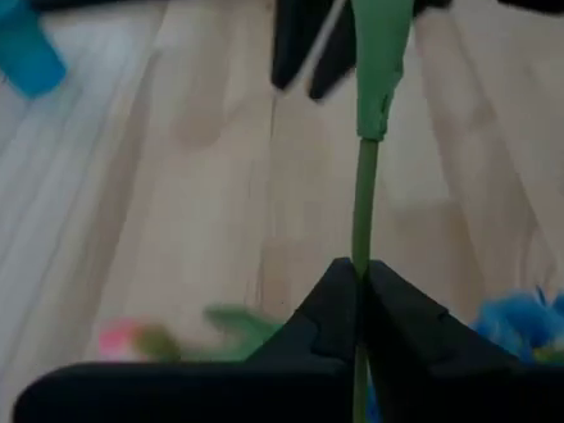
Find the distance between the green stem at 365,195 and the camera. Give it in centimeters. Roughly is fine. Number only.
10
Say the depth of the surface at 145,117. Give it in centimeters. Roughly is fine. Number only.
40
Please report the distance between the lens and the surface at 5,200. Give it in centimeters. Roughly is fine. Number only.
37
